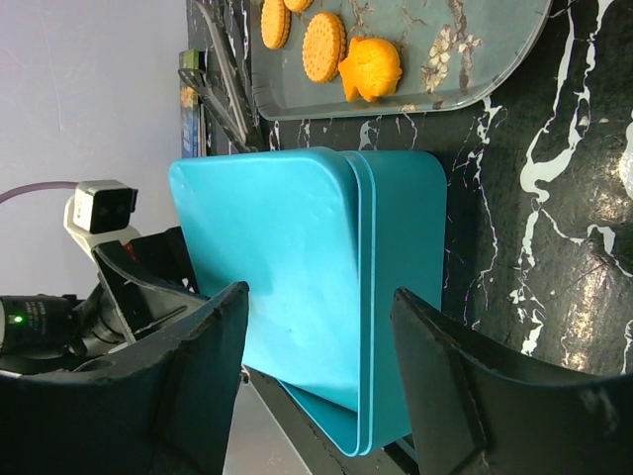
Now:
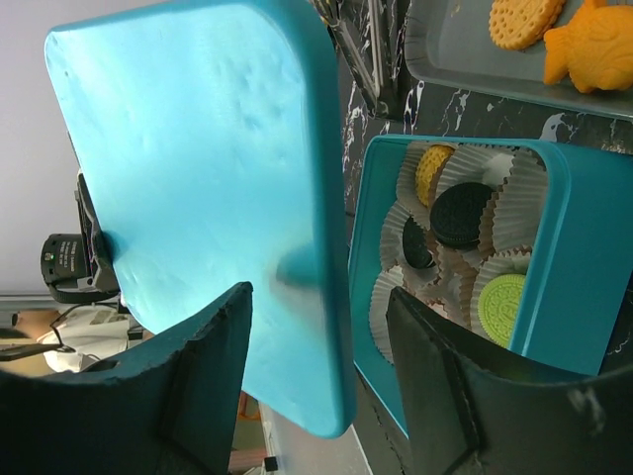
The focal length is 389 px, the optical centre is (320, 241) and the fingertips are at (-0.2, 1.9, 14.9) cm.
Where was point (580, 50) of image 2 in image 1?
[357, 73]
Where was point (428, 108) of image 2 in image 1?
[286, 142]
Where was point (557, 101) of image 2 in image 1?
[361, 111]
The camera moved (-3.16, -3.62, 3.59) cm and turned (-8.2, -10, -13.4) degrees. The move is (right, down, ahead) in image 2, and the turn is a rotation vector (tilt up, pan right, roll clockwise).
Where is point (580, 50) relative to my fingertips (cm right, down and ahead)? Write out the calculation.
Match in image 1: (357, 73)
Lens distortion: small
Corrected for the turn = (357, 73) rotated by (8.2, 10, 13.4) degrees = (483, 17)
Shift in x = 483 - 580 = -97 px
Pixels from centre = 483 - 320 = 163 px
Depth = (focal length * move right - pixels from centre * move ahead) / shift = (389 * (-3.16) - 163 * 3.59) / (-97) = (-1229.24 - 585.17) / (-97) = -1814.41 / (-97) = 18.7 cm
Right of the camera: about 12.6 cm
Down from the camera: about -9.3 cm
Offset = (right, down, depth) - fingertips = (12.6, -9.3, 18.7) - (-0.2, 1.9, 14.9) = (12.8, -11.2, 3.8) cm
Is that point where the fingertips would close? no
